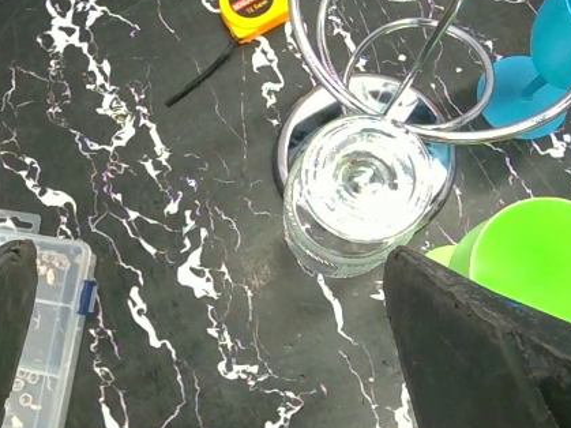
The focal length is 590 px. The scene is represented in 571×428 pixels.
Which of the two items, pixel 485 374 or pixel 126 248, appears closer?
pixel 485 374

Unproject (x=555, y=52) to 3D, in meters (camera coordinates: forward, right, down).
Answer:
(0.388, 0.169, -0.103)

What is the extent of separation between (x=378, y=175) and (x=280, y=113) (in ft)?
0.89

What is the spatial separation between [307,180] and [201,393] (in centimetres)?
27.3

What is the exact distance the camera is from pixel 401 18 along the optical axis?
0.53m

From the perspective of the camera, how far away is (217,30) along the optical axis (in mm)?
524

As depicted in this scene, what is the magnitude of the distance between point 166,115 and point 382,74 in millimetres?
191

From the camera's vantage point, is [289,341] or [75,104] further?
[75,104]

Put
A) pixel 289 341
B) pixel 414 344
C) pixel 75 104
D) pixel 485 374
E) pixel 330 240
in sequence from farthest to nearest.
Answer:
pixel 75 104 → pixel 289 341 → pixel 330 240 → pixel 414 344 → pixel 485 374

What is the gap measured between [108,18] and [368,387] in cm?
39.2

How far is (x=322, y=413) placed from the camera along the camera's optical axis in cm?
46.5

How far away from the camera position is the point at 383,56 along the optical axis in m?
0.52

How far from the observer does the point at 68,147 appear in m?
0.50

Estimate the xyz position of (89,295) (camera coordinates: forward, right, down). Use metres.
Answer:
(0.444, -0.152, 0.063)

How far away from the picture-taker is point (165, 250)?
48.4cm

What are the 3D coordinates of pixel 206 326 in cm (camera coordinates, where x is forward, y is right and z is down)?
(47.4, -6.4, 9.0)

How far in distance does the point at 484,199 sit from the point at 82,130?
34.6 cm

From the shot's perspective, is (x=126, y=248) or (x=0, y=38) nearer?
(x=126, y=248)

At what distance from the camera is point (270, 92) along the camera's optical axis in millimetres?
514

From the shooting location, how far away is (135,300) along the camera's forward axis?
1.562 ft

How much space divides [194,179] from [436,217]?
0.20 m

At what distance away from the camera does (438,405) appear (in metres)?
0.12

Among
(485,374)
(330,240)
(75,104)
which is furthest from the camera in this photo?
(75,104)
